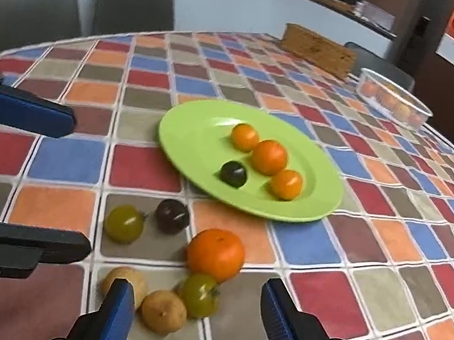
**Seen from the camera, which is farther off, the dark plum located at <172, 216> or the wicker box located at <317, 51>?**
Between the dark plum located at <172, 216> and the wicker box located at <317, 51>, the object deeper in the scene is the wicker box.

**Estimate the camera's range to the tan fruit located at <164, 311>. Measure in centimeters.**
The estimated depth of the tan fruit located at <164, 311> from the camera is 18cm.

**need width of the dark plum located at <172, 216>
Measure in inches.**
To grasp the dark plum located at <172, 216>, the gripper must open about 1in.

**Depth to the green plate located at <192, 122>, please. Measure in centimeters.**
The range from the camera to the green plate located at <192, 122> is 37cm.

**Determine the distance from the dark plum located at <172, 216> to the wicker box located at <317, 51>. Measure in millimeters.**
The distance separating the dark plum located at <172, 216> and the wicker box located at <317, 51> is roughly 923mm.

